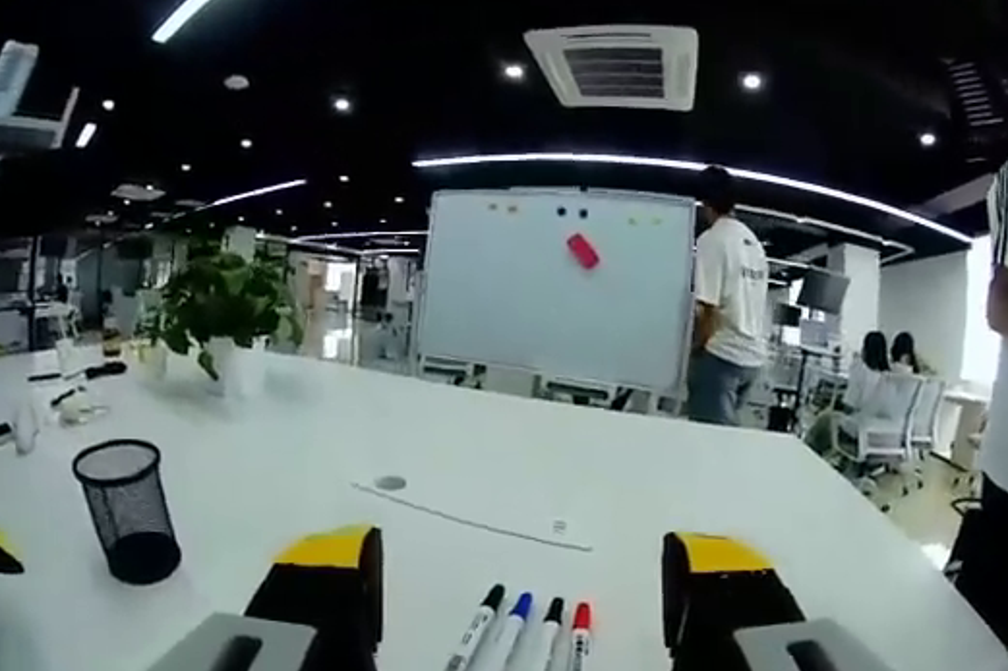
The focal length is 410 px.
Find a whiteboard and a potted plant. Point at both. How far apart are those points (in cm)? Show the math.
Whiteboard: pixel (507, 298), depth ≈ 133.8 cm
Potted plant: pixel (229, 298), depth ≈ 63.2 cm
Difference in the image plane ≈ 52.7 cm
Depth difference = 133.8 − 63.2 = 70.6 cm
Straight-line distance = √(difference in the image plane² + depth difference²) = √(52.7² + 70.6²) = 88.1 cm
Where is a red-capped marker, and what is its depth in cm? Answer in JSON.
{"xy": [581, 650], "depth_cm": 22.3}
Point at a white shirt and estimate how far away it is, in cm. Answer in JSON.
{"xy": [732, 263], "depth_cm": 158.5}
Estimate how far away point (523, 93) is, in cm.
277.0
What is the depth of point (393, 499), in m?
0.445
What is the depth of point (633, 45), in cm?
169.8
